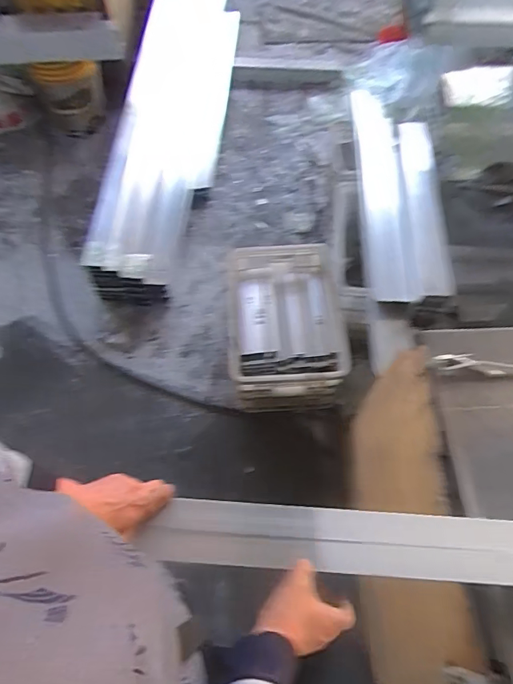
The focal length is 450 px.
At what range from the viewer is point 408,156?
1666 millimetres

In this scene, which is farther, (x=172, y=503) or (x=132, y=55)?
(x=132, y=55)

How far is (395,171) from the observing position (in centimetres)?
174.4

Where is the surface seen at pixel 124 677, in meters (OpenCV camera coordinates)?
(-0.081, 0.207, 0.280)

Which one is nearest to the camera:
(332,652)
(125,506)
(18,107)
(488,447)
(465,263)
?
(125,506)

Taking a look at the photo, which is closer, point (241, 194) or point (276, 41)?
point (241, 194)

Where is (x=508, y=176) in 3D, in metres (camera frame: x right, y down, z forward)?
(1.067, -0.702, 1.921)

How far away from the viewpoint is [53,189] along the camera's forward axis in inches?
78.29

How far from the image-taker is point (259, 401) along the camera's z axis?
146.5 cm

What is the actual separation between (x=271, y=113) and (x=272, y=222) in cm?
67.8

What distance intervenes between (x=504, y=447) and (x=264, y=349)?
803mm

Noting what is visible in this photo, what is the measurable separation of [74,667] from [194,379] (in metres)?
1.33

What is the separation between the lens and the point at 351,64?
2.42m

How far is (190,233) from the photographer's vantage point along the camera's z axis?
1885 mm

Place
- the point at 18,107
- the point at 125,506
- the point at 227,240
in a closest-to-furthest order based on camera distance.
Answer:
the point at 125,506
the point at 227,240
the point at 18,107

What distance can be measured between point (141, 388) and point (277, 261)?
2.109ft

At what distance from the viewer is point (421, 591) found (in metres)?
1.04

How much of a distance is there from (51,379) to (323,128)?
1.59 m

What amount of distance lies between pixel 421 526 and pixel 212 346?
1080 millimetres

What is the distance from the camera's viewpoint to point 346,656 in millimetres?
1114

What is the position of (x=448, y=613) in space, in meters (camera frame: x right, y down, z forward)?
(0.423, 0.598, 0.999)

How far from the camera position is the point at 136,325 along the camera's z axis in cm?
167.7

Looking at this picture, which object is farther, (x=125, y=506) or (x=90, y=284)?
(x=90, y=284)
